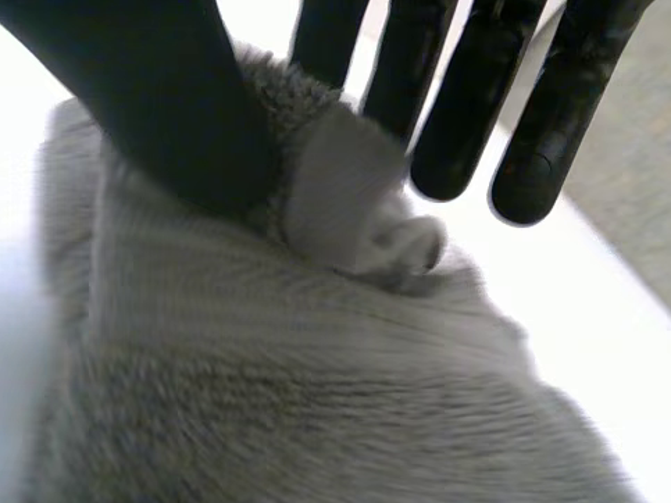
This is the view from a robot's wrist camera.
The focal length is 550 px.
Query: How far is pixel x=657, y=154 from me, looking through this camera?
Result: 64.9 centimeters.
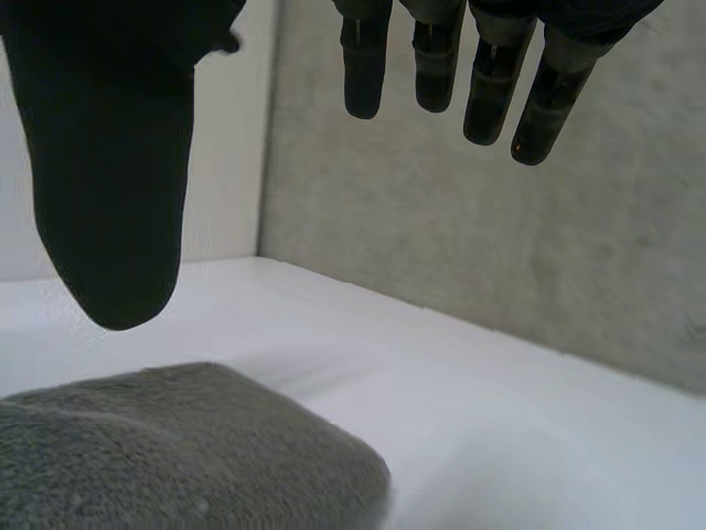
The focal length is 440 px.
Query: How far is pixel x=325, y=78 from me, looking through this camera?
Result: 82.5 centimeters.
